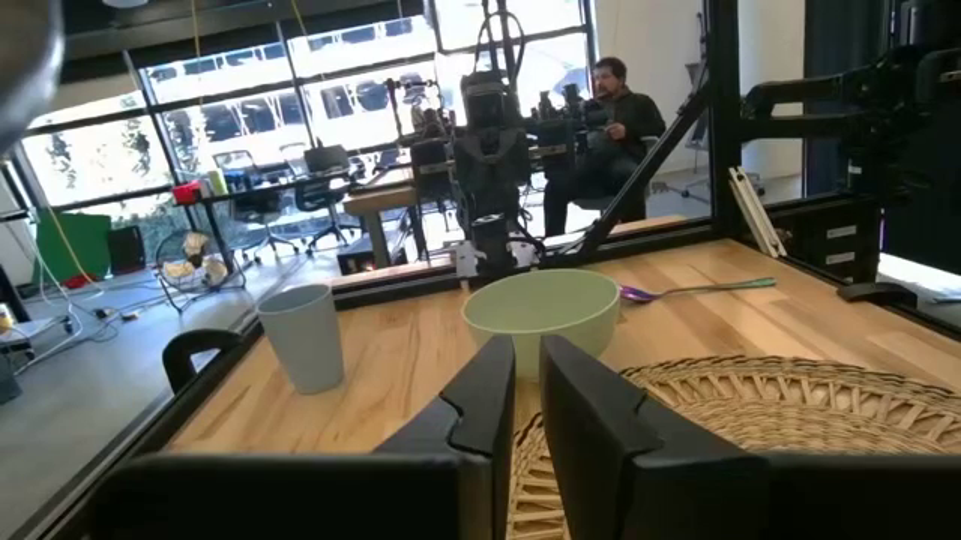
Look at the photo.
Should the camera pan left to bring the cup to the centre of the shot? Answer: Yes
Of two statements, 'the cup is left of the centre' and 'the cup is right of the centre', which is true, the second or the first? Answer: The first
